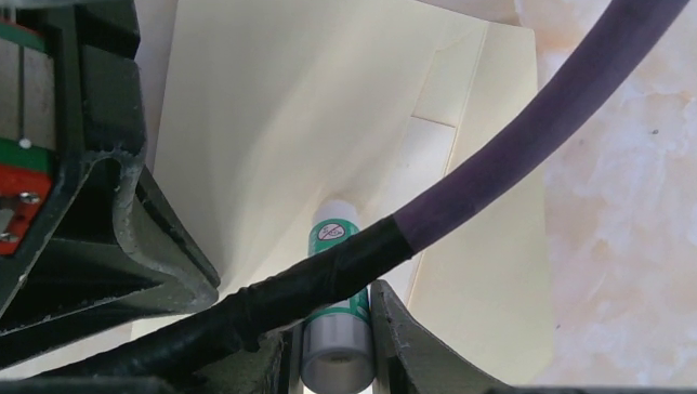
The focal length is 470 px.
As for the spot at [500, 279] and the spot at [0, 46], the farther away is the spot at [500, 279].
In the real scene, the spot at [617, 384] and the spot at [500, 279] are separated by 8 centimeters, point to point.
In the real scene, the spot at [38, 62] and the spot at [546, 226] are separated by 18 centimeters, point to point.
